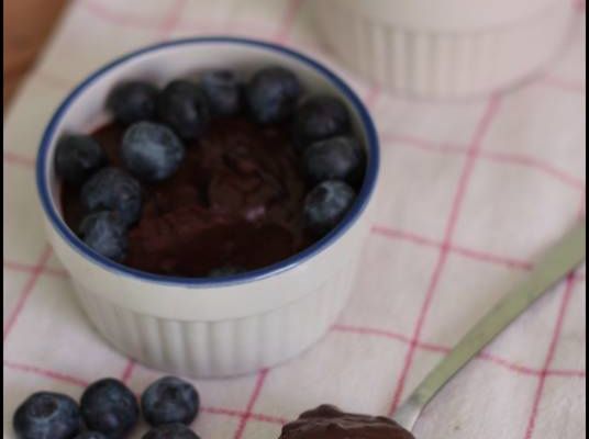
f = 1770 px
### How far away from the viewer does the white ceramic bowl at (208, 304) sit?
43.3 centimetres.

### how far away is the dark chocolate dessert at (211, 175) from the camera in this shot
45.7 centimetres.

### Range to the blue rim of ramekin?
42.8 centimetres.

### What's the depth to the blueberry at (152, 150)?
45.4 centimetres.

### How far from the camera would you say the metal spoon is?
46.1 centimetres.

